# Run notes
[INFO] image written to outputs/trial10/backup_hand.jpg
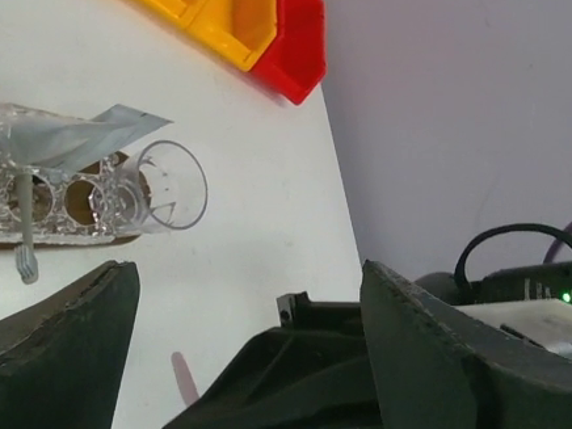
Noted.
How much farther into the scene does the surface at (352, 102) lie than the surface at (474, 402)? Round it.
0.91 m

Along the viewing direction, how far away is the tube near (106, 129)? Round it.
0.35 m

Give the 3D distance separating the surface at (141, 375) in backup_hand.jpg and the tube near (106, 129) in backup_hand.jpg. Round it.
0.29 m

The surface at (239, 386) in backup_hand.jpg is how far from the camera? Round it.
0.25 m

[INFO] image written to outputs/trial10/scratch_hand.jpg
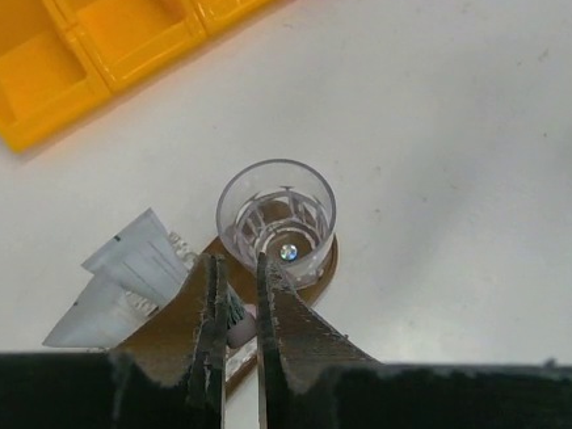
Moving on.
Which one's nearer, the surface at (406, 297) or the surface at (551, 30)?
the surface at (406, 297)

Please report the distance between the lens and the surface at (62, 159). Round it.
0.54 m

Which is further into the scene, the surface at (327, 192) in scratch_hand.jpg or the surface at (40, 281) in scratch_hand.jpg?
the surface at (40, 281) in scratch_hand.jpg

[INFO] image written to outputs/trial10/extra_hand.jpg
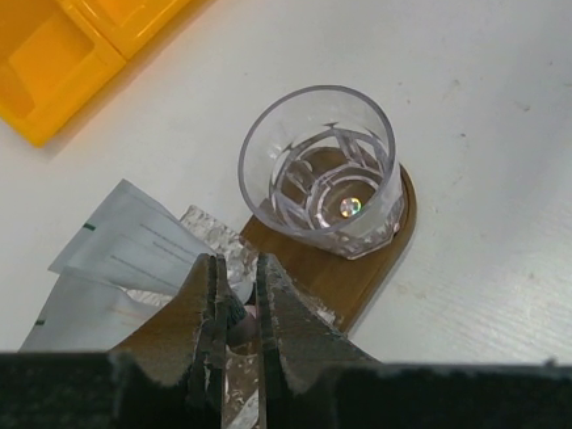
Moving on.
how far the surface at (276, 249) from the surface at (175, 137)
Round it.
0.16 m

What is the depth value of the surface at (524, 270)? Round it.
0.33 m

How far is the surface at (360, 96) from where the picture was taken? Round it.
0.27 m

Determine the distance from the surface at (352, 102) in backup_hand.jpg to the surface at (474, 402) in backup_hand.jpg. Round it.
0.94 m

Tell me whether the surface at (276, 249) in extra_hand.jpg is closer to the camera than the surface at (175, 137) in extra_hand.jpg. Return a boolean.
true

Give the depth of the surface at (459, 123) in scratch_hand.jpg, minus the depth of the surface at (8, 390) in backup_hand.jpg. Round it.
0.44 m

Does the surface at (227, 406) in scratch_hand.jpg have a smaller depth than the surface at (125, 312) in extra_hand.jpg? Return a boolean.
false

